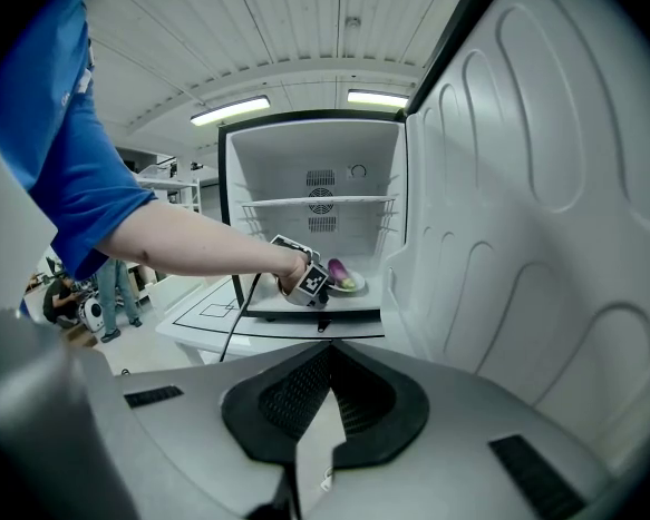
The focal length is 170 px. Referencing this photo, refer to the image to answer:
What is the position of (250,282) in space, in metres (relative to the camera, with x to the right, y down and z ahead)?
(-0.180, 0.054, 0.388)

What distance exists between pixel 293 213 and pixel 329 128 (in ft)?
0.873

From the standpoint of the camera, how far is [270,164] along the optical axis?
1.400 ft

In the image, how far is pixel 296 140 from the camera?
338mm

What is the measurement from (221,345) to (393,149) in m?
0.586

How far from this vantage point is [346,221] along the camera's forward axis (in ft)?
1.682

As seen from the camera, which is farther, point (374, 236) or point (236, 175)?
point (374, 236)

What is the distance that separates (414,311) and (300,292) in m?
0.197

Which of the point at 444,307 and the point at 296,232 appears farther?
the point at 296,232

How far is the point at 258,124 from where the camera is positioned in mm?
270

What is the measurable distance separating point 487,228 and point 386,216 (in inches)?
12.22

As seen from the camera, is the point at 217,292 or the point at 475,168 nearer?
the point at 475,168

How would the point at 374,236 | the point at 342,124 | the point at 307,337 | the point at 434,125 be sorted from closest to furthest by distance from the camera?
the point at 434,125 → the point at 342,124 → the point at 307,337 → the point at 374,236

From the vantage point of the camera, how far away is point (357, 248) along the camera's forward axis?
0.542 m

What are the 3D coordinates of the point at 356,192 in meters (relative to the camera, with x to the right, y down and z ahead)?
(0.094, -0.207, 0.486)

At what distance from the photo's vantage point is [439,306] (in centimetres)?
17.7

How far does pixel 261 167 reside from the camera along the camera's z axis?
40.5cm

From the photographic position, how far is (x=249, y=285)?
38.4cm

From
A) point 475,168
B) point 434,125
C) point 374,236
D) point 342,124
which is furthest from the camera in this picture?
point 374,236

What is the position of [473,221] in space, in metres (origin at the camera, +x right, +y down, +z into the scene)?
(0.132, -0.035, 0.118)

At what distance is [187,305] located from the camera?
478 millimetres

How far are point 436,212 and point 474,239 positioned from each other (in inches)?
3.06

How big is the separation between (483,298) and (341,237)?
0.445 m
